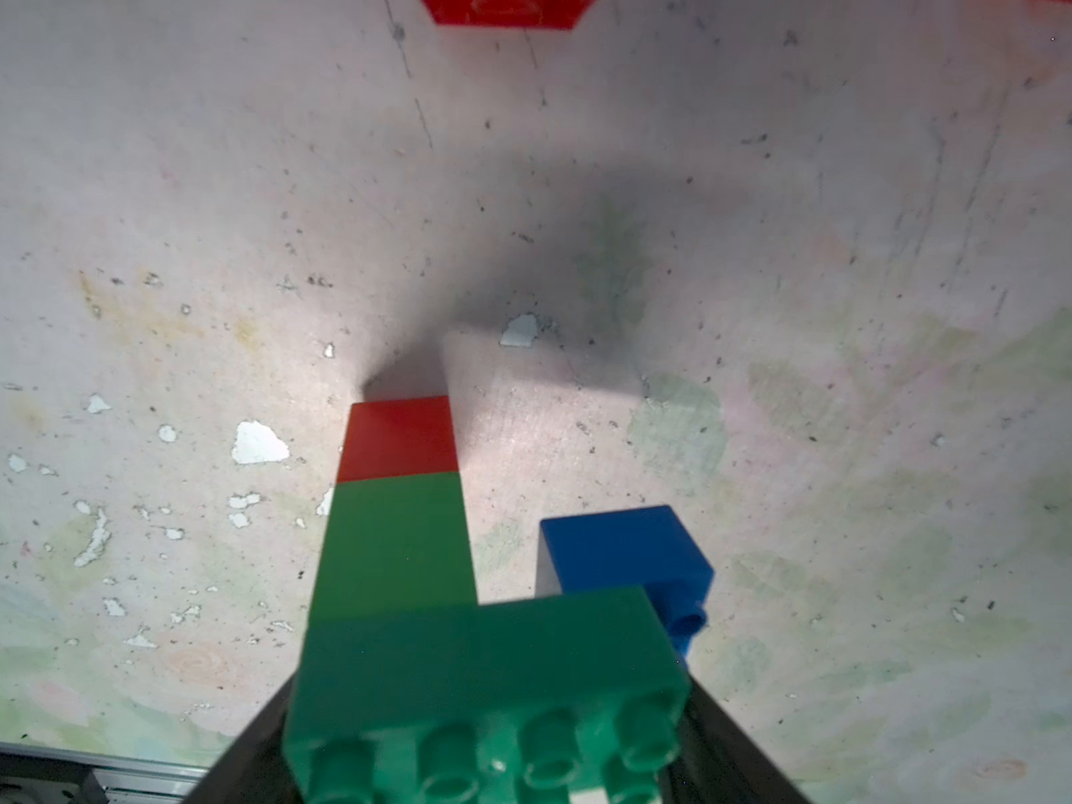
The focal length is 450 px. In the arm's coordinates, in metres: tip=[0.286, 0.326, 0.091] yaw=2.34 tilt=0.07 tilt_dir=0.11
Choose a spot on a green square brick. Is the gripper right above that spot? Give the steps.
Green square brick: at (520, 701)
Going straight down, the gripper lands at: (488, 452)
Gap right in the picture ~ 0.007 m
Gap up in the picture ~ 0.028 m (as if seen from straight overhead; perspective puts the point's pixel below the landing spot)
Picture right, in the arm's axes = (cos(yaw), sin(yaw)) = (cos(2.34), sin(2.34)) = (-0.696, 0.718)
Picture up, in the arm's axes = (-sin(yaw), cos(yaw)) = (-0.718, -0.696)
Move = gap right * picture right + gap up * picture up = 0.007 * (-0.696, 0.718) + 0.028 * (-0.718, -0.696) = (-0.025, -0.014) m
Goal = tip + move = (0.286, 0.326) + (-0.025, -0.014) = (0.261, 0.312) m
Distance to move = sqrt((-0.025)**2 + (-0.014)**2) = 0.029 m
Lined up (within 0.02 m)? 0.029 >= 0.02, so no
